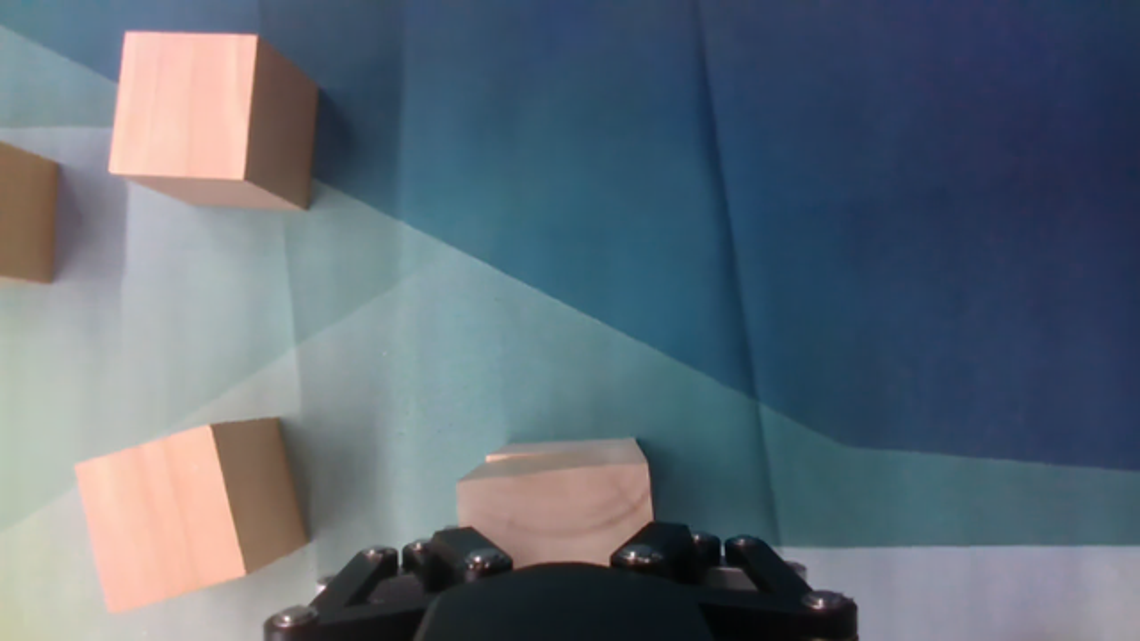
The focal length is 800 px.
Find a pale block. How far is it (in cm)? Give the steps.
Position in the image: (556, 499)
Endpoints: (459, 508), (651, 501)
Apparent span = √((651 - 459)² + (508 - 501)²) = 192 px
True span ≈ 5.0 cm
Distance from the camera = focal length · true span / apparent span = 800 · 5.0 / 192 = 20.8 cm
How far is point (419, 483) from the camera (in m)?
0.364
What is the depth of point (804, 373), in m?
0.357
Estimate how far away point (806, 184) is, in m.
0.364
